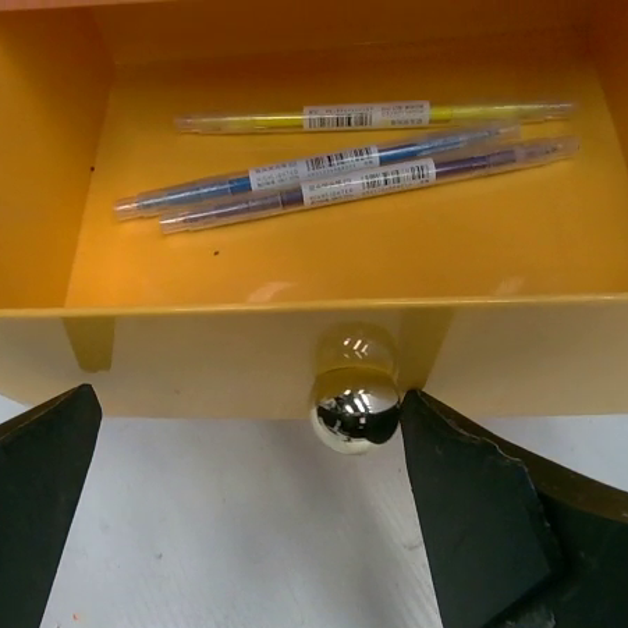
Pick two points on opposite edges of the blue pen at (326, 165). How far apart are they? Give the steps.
Actual size ~ 16.2 cm
Opposite edges: (114, 210), (516, 126)
Size in the image = sqrt((516 - 114)**2 + (210 - 126)**2) = 411 px
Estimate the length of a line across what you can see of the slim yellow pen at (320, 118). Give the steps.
Actual size ~ 15.9 cm
Opposite edges: (177, 125), (574, 106)
Size in the image = sqrt((574 - 177)**2 + (125 - 106)**2) = 397 px
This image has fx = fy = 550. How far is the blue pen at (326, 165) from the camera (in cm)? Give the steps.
Depth = focal length * actual size / size in the image = 550 * 16.2 / 411 = 21.7 cm
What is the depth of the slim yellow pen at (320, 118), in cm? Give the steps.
Depth = focal length * actual size / size in the image = 550 * 15.9 / 397 = 22.0 cm
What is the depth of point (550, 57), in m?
0.22
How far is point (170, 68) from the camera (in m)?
0.24
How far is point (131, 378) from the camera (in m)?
0.15
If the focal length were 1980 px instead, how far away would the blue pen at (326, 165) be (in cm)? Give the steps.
Depth = focal length * actual size / size in the image = 1980 * 16.2 / 411 = 78.0 cm
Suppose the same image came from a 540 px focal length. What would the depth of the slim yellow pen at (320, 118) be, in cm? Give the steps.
Depth = focal length * actual size / size in the image = 540 * 15.9 / 397 = 21.6 cm
